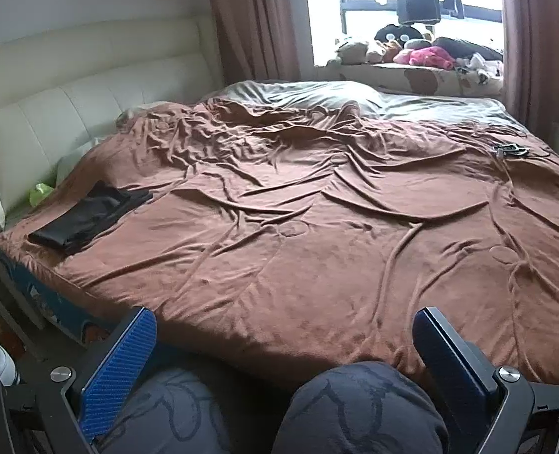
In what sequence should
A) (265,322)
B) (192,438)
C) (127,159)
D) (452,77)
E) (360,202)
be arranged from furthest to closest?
(452,77) → (127,159) → (360,202) → (265,322) → (192,438)

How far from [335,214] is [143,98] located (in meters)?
1.185

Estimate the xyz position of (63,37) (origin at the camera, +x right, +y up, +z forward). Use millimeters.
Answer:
(-909, 785, 856)

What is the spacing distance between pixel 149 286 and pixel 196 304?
0.315 feet

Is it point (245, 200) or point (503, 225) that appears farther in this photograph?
point (245, 200)

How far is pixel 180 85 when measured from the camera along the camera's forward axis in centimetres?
149.7

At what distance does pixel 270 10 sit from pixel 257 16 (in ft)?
0.268

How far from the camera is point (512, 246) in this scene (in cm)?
40.7

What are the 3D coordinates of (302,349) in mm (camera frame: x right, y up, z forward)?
(25, -134, 316)

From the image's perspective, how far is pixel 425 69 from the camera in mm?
1440

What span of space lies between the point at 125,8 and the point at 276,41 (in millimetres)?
909

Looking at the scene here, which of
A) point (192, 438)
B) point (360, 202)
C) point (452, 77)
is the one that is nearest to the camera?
point (192, 438)

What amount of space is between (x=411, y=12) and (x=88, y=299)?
220.7cm

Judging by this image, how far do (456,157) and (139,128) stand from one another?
1.016m

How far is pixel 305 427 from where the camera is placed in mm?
194

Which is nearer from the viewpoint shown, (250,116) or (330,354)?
(330,354)

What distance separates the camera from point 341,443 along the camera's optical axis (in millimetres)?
173

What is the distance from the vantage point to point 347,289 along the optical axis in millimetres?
396

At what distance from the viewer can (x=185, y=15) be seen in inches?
59.52

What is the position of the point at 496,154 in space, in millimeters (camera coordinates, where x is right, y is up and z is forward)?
(587, 194, 661)

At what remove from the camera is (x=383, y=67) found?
1.527m

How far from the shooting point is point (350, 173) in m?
0.737

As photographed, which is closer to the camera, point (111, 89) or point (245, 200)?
point (245, 200)
